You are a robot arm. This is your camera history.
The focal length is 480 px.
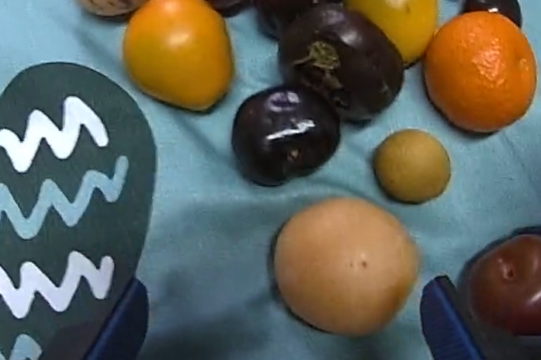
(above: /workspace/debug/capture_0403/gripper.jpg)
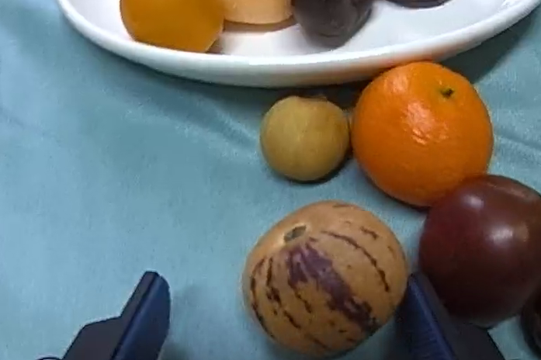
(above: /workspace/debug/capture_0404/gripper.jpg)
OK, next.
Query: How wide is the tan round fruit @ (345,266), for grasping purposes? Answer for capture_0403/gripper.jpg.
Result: My estimate is 0.044 meters.
